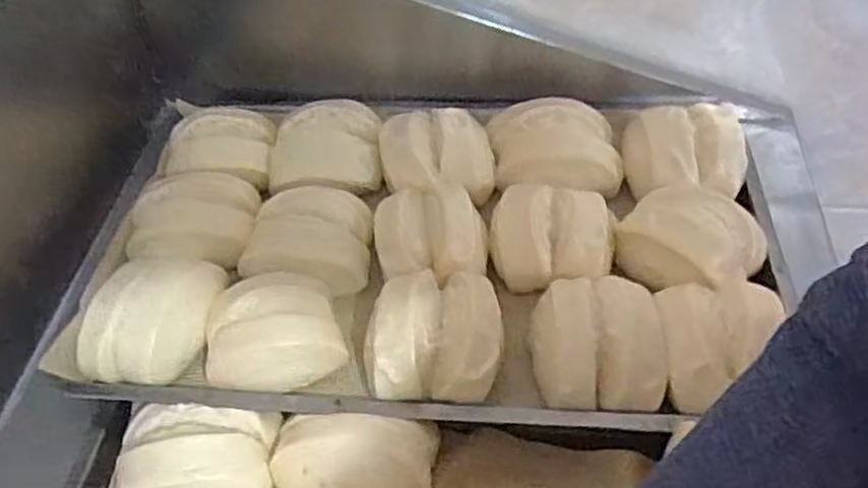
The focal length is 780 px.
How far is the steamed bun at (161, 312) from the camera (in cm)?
62.1
